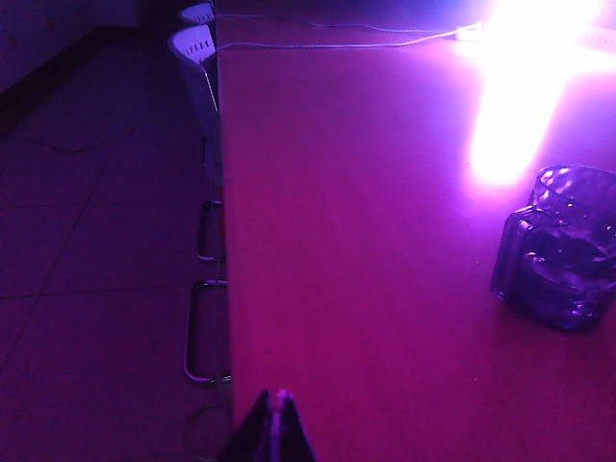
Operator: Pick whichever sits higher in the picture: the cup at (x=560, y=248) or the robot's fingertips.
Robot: The cup at (x=560, y=248)
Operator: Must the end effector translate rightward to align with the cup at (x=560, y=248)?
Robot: Yes
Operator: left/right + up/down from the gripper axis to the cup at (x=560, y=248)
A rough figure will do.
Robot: Right by 17 cm, down by 7 cm
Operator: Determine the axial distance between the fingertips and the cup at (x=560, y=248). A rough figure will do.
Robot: About 18 cm
